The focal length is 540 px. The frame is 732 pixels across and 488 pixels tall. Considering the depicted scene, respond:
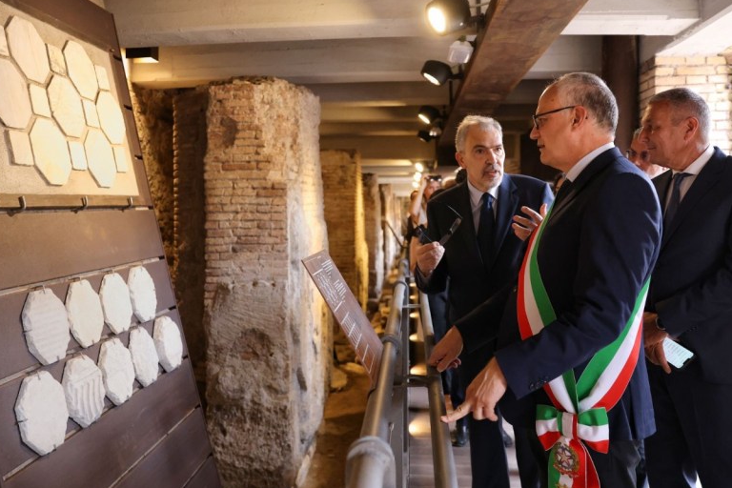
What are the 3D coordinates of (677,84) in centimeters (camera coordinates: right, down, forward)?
(256, -132, 442)

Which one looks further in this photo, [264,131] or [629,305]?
[264,131]

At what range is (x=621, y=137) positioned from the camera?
15.1 feet

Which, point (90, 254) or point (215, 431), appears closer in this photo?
point (90, 254)

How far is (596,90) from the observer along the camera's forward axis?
64.6 inches

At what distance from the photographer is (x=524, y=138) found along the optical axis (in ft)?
30.4

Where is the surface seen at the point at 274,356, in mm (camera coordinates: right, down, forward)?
(-923, 1134, 5480)

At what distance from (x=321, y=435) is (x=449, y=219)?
16.7ft

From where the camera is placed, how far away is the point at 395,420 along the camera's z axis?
1.67 meters

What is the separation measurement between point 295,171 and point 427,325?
334cm

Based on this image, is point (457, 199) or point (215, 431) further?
point (215, 431)

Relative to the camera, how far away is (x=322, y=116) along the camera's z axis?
8.91m

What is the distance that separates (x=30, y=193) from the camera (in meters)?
1.78

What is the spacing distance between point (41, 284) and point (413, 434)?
2.48 m

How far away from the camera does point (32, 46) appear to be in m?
1.89

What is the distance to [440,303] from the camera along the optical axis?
14.5ft

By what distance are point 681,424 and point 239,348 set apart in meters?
4.16

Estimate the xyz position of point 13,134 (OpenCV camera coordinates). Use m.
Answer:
(-1.17, -0.36, 1.75)

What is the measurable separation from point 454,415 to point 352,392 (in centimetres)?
754

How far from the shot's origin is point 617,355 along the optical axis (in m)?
1.55

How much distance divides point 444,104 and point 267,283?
12.3ft

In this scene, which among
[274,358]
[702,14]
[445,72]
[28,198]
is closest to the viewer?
[28,198]

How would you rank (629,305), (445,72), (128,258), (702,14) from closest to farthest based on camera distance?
(629,305) < (128,258) < (702,14) < (445,72)
